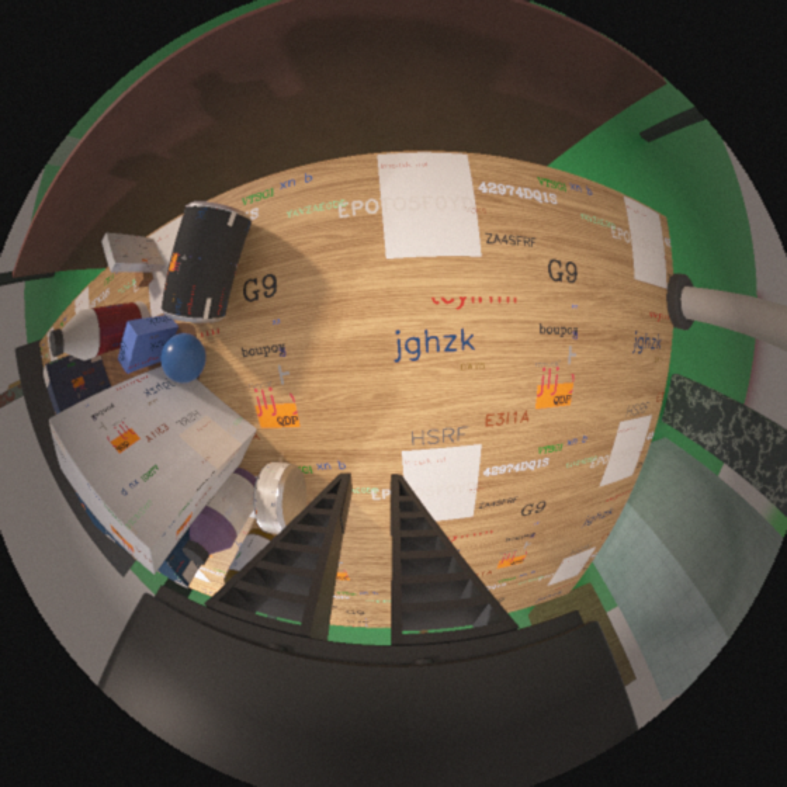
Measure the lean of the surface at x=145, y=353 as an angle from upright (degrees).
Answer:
about 0 deg
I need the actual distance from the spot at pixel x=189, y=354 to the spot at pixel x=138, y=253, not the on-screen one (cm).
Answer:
about 16.1 centimeters
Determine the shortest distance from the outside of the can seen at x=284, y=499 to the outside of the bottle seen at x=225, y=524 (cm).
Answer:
about 3.8 centimeters
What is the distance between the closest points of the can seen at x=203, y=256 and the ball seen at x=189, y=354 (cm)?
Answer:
about 2.6 centimeters
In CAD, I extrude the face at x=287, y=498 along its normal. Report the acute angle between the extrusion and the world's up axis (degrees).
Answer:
about 89 deg
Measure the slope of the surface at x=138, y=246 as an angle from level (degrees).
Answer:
about 90 deg
